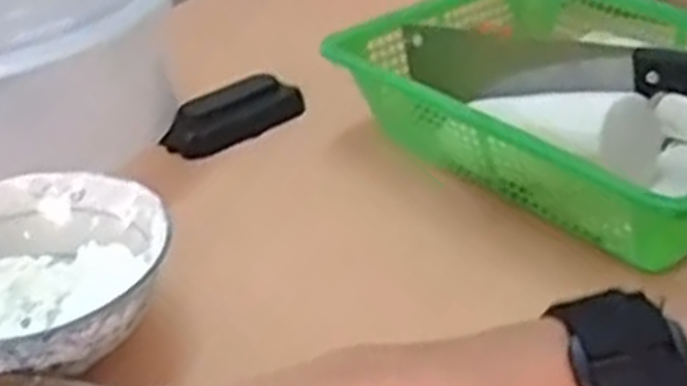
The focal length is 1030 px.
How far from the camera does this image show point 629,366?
23.9 centimetres

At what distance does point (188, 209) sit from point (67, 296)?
0.131 meters

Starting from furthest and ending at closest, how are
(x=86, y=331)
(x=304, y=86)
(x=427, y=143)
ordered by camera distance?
(x=304, y=86), (x=427, y=143), (x=86, y=331)

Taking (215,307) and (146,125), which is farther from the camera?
(146,125)

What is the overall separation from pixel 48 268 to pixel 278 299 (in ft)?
0.491

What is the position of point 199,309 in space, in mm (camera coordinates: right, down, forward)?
(-92, 74, 658)

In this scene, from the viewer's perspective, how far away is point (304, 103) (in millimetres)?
781

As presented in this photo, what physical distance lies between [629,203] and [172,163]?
0.327 m

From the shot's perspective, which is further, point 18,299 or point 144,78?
point 144,78

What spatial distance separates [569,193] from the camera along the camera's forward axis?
58.1 centimetres

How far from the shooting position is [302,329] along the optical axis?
65.2cm

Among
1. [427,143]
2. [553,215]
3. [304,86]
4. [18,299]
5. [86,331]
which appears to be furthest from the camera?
[304,86]

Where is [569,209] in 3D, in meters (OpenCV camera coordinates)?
(0.133, 0.010, 0.607)

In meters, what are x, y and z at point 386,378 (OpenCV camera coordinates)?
(0.010, 0.044, 0.245)

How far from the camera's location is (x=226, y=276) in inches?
26.09

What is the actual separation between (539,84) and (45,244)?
1.040 ft

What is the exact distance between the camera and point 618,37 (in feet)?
2.492

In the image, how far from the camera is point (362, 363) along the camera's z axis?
252mm

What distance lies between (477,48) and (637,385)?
46.8 cm

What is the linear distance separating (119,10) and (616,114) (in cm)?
32.6

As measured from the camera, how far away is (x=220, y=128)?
71.8cm

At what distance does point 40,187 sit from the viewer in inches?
22.96

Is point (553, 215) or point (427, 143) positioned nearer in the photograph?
point (553, 215)
